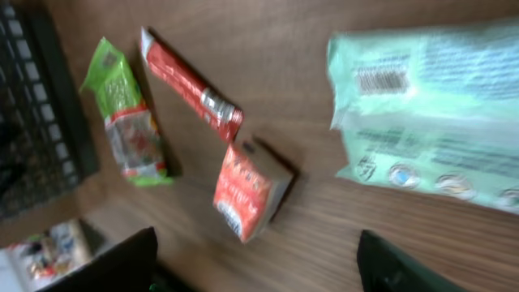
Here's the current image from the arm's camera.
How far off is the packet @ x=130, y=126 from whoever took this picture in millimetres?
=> 312 mm.
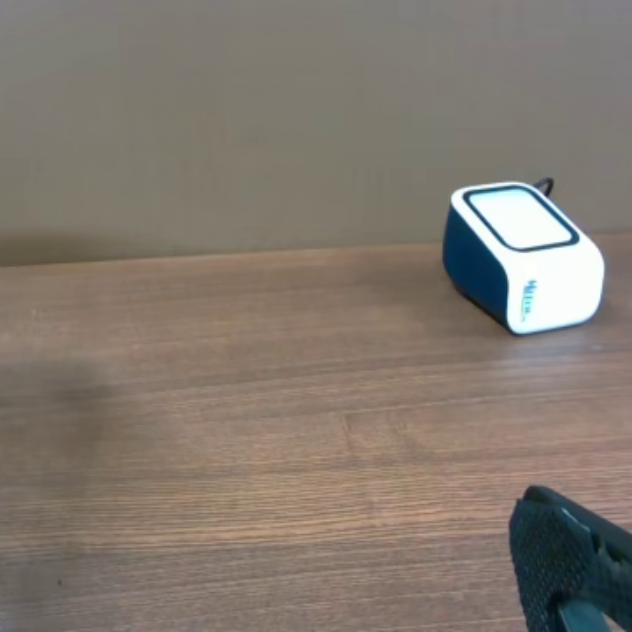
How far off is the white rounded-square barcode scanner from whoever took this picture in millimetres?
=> 437 mm.
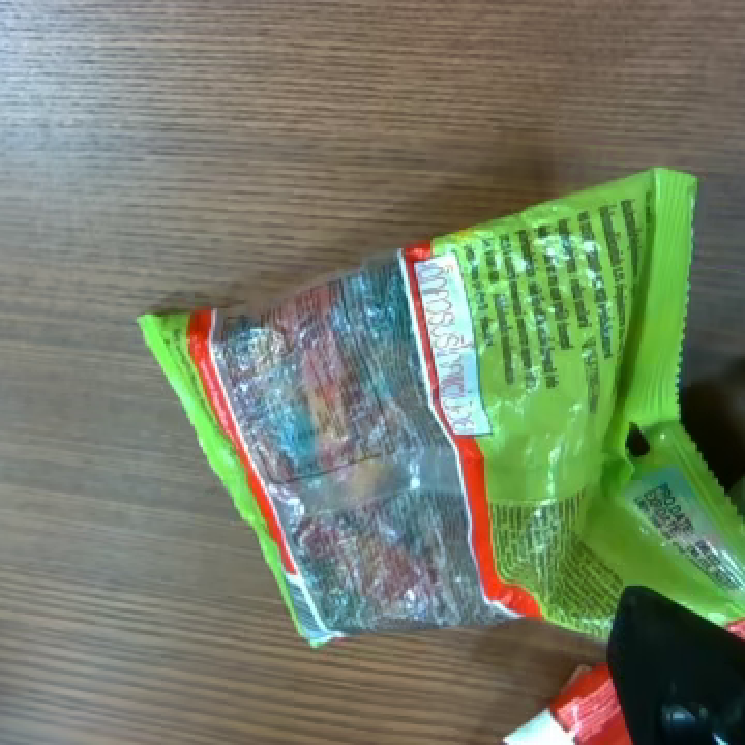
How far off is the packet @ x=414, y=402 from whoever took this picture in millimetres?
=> 188 mm.
